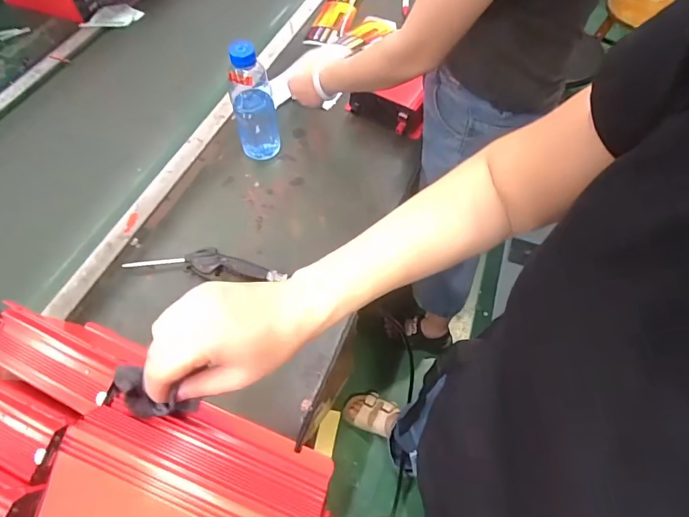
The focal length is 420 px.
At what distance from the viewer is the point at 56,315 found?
0.62 meters

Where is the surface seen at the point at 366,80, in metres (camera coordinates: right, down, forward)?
(0.034, -0.268, 0.638)

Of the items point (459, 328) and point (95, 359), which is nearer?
point (95, 359)

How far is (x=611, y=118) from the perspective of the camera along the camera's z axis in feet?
0.77

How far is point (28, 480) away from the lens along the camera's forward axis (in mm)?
403

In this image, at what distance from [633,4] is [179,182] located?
5.667 ft

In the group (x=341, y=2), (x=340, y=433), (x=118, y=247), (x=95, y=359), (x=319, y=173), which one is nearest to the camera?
(x=95, y=359)

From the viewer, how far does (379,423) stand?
1186 mm

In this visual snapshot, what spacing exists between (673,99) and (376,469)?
3.814 feet

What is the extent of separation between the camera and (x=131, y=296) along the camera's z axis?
64.5cm

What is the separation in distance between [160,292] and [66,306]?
5.32 inches

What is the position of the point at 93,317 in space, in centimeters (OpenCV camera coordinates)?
(-37.6, 8.8, 63.1)

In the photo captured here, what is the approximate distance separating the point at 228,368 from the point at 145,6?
104.9cm

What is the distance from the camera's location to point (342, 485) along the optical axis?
110.9 cm

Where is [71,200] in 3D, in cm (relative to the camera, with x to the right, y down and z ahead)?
(-64.5, -13.7, 99.7)

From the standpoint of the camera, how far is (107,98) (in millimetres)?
997

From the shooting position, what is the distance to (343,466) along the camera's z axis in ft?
3.73

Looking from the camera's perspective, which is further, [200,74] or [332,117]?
[200,74]

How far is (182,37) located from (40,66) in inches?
12.93

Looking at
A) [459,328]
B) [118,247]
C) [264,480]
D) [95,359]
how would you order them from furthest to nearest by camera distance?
1. [459,328]
2. [118,247]
3. [95,359]
4. [264,480]

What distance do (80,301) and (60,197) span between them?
477 mm

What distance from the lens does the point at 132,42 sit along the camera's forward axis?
98.2cm

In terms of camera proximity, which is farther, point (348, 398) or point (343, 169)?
point (348, 398)
